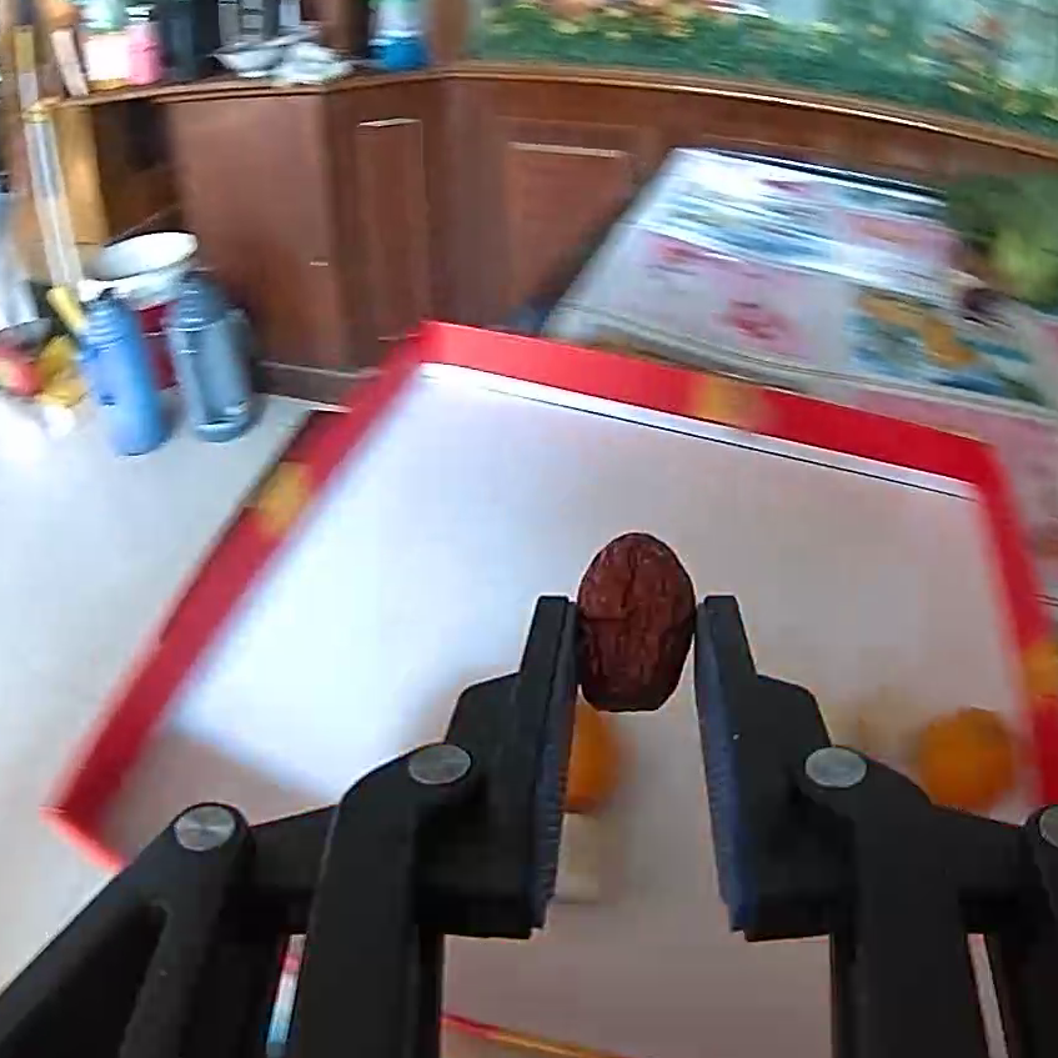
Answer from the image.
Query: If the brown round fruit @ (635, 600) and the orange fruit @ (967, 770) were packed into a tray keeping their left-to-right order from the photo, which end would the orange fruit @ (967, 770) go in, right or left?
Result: right
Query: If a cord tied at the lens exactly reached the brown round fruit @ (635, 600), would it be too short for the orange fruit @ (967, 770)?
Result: yes
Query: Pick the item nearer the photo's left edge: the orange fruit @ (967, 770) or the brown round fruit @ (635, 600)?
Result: the brown round fruit
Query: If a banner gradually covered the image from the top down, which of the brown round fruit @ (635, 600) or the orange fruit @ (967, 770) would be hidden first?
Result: the brown round fruit
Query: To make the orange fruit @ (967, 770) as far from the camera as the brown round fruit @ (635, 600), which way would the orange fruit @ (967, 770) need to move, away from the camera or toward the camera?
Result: toward the camera
